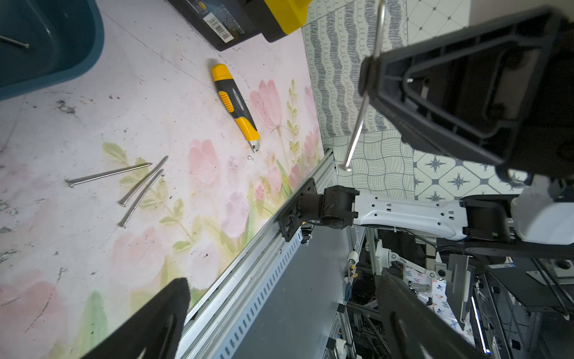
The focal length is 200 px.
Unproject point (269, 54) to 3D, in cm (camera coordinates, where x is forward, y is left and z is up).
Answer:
(45.6, 3.1, 25.5)

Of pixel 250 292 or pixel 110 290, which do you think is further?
pixel 250 292

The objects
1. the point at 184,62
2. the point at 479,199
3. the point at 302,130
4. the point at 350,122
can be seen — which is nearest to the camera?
the point at 184,62

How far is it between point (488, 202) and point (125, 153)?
562 millimetres

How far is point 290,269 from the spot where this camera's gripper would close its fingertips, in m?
0.440

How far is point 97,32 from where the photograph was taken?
157mm

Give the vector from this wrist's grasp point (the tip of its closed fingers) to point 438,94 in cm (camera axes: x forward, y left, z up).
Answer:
(2.1, -9.0, 9.4)

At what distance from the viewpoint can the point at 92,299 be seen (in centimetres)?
20.1

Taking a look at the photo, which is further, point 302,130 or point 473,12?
point 302,130

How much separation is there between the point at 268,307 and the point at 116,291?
292 millimetres

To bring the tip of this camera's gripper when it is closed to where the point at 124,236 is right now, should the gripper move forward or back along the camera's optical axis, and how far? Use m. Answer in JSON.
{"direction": "forward", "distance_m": 0.129}

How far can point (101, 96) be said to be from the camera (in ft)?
0.688

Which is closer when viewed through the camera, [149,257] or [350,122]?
[149,257]

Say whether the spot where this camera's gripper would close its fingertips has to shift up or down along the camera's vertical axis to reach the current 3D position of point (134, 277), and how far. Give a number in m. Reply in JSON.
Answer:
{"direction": "down", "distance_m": 0.060}

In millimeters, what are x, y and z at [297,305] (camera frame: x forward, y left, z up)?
(523, -37, -317)

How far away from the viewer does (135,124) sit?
0.773 ft

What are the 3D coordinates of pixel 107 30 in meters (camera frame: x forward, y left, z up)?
(0.215, 0.188, 0.144)

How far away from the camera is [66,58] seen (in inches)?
7.01

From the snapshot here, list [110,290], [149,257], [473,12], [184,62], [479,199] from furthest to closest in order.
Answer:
[479,199] → [184,62] → [149,257] → [110,290] → [473,12]

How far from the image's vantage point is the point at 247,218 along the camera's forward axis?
0.386 meters

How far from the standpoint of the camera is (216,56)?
333 mm

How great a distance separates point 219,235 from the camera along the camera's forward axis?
1.086ft

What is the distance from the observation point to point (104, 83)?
212 mm

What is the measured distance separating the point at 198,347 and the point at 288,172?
1.160ft

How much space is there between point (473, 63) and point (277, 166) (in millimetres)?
388

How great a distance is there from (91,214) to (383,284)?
0.263 metres

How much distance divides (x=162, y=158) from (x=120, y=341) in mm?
235
